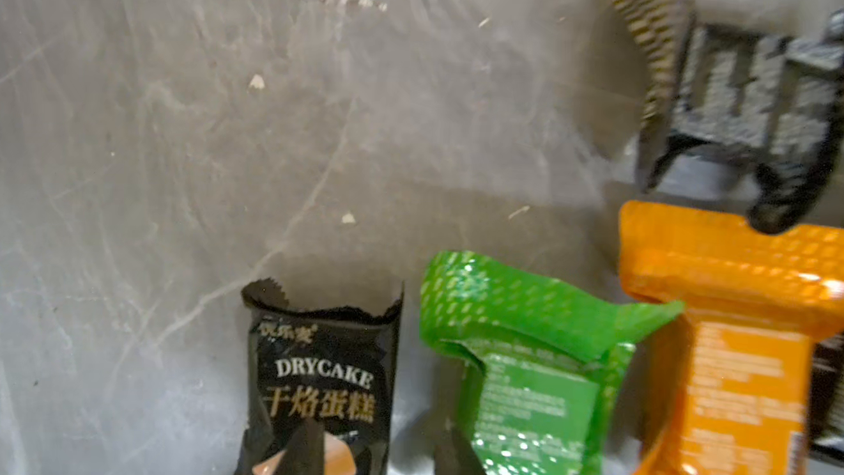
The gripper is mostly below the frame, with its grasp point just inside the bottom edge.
Prompt: What's the approach-axis offset to the black packet at x=328, y=389 from the fingertips (centimetres)?
Response: 2.5 centimeters.

Prompt: How far must I push the gripper forward so the fingertips line up with the green packet at x=528, y=389 (centimetres)?
Response: 2.3 centimeters.

Prompt: Quick one: is the black packet at x=328, y=389 leftward of the tool tip?
Response: Yes.

Prompt: Is the closest approach of the TCP's axis to the green packet at x=528, y=389 within 3 centimeters?
Response: No.

